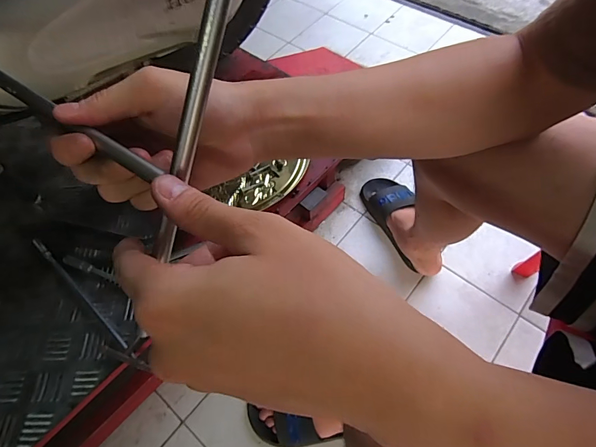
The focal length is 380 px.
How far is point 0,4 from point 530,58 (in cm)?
43.2

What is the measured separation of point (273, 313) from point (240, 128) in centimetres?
15.8

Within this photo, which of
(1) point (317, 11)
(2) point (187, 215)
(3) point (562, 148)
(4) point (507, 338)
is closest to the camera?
(2) point (187, 215)

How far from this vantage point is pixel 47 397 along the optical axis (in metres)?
0.47

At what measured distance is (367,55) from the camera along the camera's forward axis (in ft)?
4.00

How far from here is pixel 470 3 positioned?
1408mm

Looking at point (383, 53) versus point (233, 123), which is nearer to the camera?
point (233, 123)

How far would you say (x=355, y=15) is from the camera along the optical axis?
4.377 feet

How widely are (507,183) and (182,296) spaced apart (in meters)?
0.34

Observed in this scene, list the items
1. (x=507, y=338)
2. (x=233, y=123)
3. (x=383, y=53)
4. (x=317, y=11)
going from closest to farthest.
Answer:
(x=233, y=123)
(x=507, y=338)
(x=383, y=53)
(x=317, y=11)

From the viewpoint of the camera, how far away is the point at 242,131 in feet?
0.83

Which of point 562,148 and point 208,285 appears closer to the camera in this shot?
point 208,285

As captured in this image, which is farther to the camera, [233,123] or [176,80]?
[233,123]

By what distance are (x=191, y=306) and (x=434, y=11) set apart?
1.55m

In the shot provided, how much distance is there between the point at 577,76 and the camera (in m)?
0.27

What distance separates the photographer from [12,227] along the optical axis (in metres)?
0.60

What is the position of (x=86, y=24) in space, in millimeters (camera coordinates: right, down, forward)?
(-210, -198, 378)

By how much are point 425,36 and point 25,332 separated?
1.34 metres

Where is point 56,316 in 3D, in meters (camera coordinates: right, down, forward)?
(-0.333, 0.128, 0.523)

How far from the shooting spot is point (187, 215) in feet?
0.55

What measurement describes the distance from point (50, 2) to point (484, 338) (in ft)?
2.86

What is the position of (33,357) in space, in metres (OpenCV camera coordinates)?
(-0.345, 0.175, 0.495)

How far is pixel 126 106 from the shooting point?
8.57 inches
